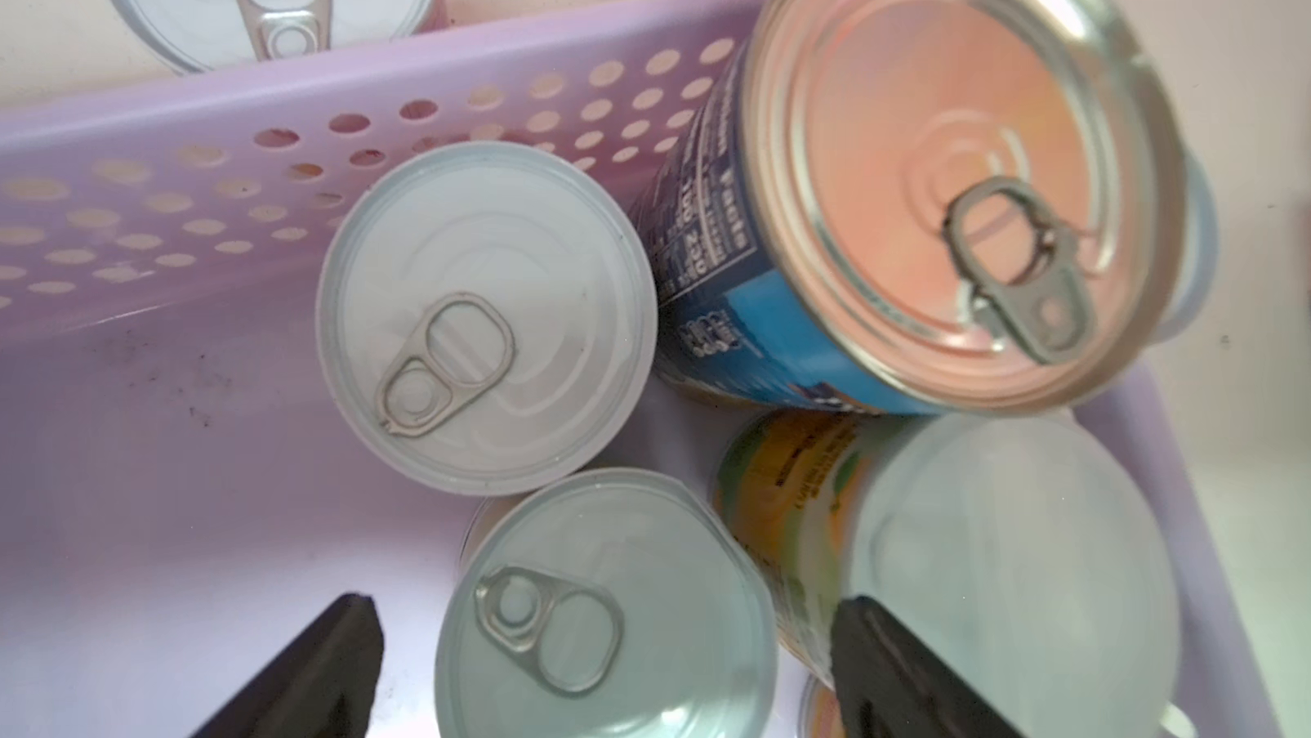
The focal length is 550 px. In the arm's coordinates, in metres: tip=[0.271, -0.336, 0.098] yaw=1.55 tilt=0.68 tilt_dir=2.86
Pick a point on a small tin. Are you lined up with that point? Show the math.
Small tin: pixel (607, 651)
Where the gripper would land, going straight down: (581, 587)
Gap right in the picture ≈ 0.005 m
Gap up in the picture ≈ -0.013 m
Picture right, in the arm's axes = (cos(yaw), sin(yaw)) = (cos(1.55), sin(1.55)) = (0.021, 1.000)
Picture up, in the arm's axes = (-sin(yaw), cos(yaw)) = (-1.000, 0.021)
Move = gap right × picture right + gap up × picture up = 0.005 × (0.021, 1.000) + (-0.013) × (-1.000, 0.021) = (0.013, 0.005) m
Goal = tip + move = (0.271, -0.336) + (0.013, 0.005) = (0.284, -0.331) m
Length of the move = √(0.013² + 0.005²) = 0.014 m
Lined up (within 0.02 m)? 0.014 < 0.02, so yes
